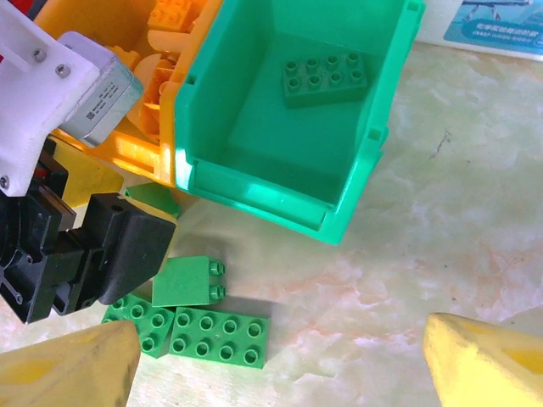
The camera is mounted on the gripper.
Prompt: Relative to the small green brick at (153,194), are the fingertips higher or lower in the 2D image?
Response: lower

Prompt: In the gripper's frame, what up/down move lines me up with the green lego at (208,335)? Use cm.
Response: down by 9.7 cm

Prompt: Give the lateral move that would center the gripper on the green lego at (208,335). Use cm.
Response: left by 4.5 cm

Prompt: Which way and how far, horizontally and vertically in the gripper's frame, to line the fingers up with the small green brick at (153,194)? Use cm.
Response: left by 9.2 cm, down by 2.6 cm

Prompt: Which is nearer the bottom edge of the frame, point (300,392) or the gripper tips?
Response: point (300,392)

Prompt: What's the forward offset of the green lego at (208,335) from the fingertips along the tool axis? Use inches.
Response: 3.6 in

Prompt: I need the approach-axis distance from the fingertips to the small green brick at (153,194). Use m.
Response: 0.160 m

